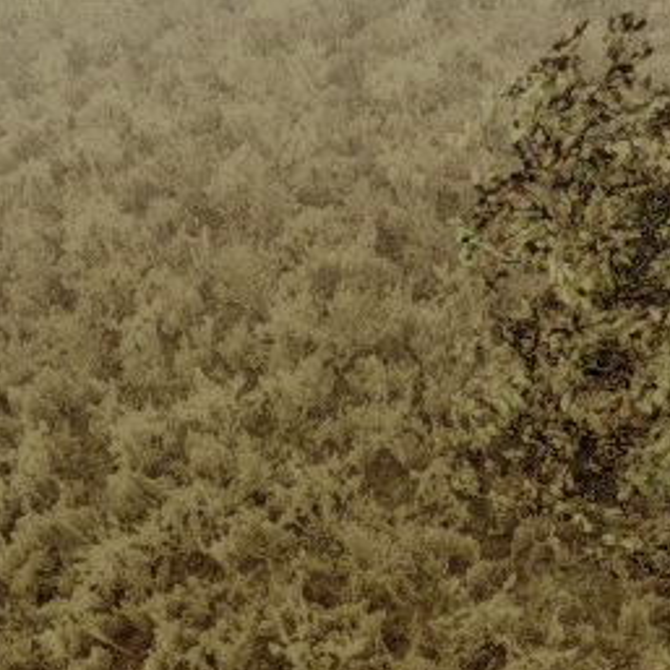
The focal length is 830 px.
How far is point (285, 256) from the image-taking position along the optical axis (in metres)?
7.01

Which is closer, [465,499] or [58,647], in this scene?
[58,647]

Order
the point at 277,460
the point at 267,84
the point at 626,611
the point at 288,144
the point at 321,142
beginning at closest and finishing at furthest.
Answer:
the point at 626,611
the point at 277,460
the point at 288,144
the point at 321,142
the point at 267,84

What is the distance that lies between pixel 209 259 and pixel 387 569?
3281 mm

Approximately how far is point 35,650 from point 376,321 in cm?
333

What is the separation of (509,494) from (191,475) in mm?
2190

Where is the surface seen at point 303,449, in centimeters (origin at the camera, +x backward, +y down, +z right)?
(-605, 86, -26)

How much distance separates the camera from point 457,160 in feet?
24.8

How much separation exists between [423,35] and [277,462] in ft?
16.5

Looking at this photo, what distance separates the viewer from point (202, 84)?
28.2ft

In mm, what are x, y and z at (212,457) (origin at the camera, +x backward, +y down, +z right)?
(-5660, 870, -871)

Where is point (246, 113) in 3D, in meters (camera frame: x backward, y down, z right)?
(-8.13, -2.03, -0.89)

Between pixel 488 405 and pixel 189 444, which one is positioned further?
pixel 189 444

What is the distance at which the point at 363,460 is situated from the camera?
5821mm

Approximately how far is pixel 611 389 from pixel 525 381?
36 centimetres

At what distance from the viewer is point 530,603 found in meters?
4.61

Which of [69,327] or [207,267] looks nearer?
[69,327]

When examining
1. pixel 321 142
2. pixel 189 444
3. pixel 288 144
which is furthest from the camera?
pixel 321 142

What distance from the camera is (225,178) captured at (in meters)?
7.27

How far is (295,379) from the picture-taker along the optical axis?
5930 mm

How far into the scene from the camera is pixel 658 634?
491 centimetres

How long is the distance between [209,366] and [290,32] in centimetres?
438

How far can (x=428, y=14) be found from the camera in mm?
8828
